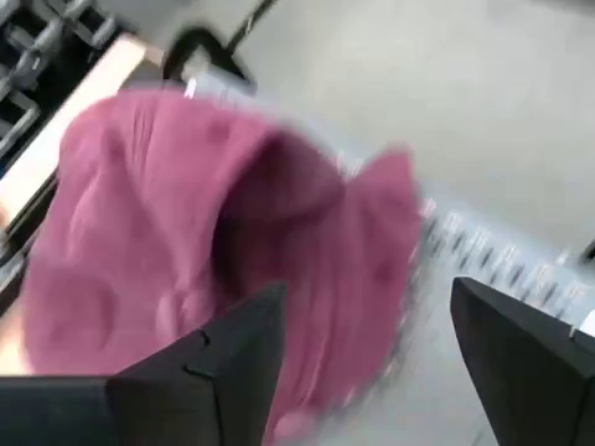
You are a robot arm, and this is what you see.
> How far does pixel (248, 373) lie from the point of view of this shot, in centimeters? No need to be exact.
7 centimeters
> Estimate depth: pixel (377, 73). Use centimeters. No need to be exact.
140 centimeters
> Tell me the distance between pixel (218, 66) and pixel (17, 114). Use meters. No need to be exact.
1.76 meters
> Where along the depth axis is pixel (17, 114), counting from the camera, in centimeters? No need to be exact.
185 centimeters
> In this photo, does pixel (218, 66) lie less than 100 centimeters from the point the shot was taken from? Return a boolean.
true
